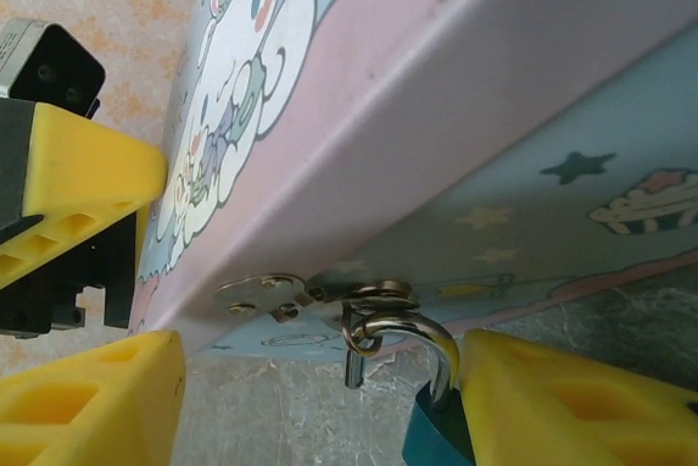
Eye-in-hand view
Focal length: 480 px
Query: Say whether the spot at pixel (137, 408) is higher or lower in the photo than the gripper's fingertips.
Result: In the photo, the spot at pixel (137, 408) appears lower than the gripper's fingertips.
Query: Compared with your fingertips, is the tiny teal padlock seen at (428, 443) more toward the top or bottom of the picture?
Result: The tiny teal padlock seen at (428, 443) is nearer the bottom of the picture than the fingertips.
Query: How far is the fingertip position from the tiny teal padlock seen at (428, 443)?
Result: Looks like 30 mm.
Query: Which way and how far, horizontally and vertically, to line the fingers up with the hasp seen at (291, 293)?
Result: 5 mm to the left and 17 mm up to line up with the hasp seen at (291, 293).
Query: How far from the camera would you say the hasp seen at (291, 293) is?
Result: The camera is 83 mm from the hasp seen at (291, 293).
